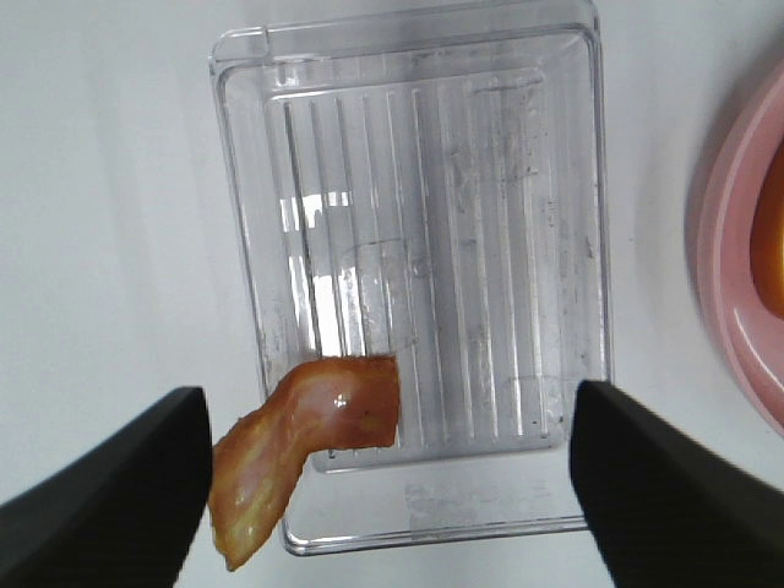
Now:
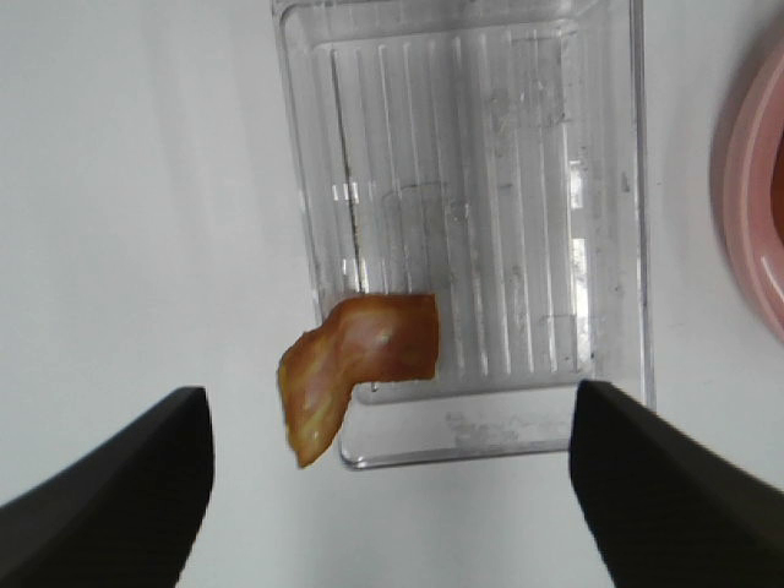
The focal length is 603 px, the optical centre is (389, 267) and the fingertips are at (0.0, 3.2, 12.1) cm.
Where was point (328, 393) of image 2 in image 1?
[269, 479]
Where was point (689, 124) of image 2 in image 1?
[661, 177]
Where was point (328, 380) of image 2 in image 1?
[270, 464]
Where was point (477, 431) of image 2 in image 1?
[434, 508]
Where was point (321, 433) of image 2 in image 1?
[257, 526]
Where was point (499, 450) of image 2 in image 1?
[455, 533]
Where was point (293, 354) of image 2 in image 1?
[224, 446]
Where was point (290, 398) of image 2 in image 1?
[217, 499]
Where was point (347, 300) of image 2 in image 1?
[301, 365]
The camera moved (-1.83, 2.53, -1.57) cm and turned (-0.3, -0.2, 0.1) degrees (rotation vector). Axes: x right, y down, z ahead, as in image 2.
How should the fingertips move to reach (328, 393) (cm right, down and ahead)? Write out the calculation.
Same point in image 1: (269, 479)
Lens distortion: small
With the camera's turn undone = (269, 479) rotated by (0.3, 0.2, -0.1) degrees = (272, 476)
Disparity in y = 476 - 393 = 83 px
Pixels from centre = 476 - 267 = 209 px
Depth = (focal length × move down - pixels from centre × move ahead) / disparity = (603 × 2.53 - 209 × (-1.57)) / 83 = (1525.59 - (-328.13)) / 83 = 1853.72 / 83 = 22.3 cm
Right of the camera = (x - centre x) × depth / focal length = (328 - 389) × 22.3 / 603 = -2.3 cm
Down from the camera = (y - centre y) × depth / focal length = (393 - 267) × 22.3 / 603 = 4.7 cm
Offset = (right, down, depth) - fingertips = (-2.3, 4.7, 22.3) - (0.0, 3.2, 12.1) = (-2.3, 1.5, 10.2) cm
Between the fingers? no
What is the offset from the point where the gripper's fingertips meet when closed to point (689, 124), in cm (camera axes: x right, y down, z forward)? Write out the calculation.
Same point in image 1: (661, 177)
Lens distortion: small
With the camera's turn undone = (661, 177) rotated by (0.3, 0.2, -0.1) degrees = (664, 173)
Disparity in y = 173 - 124 = 49 px
Pixels from centre = 173 - 267 = -94 px
Depth = (focal length × move down - pixels from centre × move ahead) / disparity = (603 × 2.53 - (-94) × (-1.57)) / 49 = (1525.59 - 147.58) / 49 = 1378.01 / 49 = 28.1 cm
Right of the camera ≈ 13.8 cm
Down from the camera ≈ -6.6 cm
Offset = (right, down, depth) - fingertips = (13.8, -6.6, 28.1) - (0.0, 3.2, 12.1) = (13.8, -9.8, 16.0) cm
Between the fingers? no
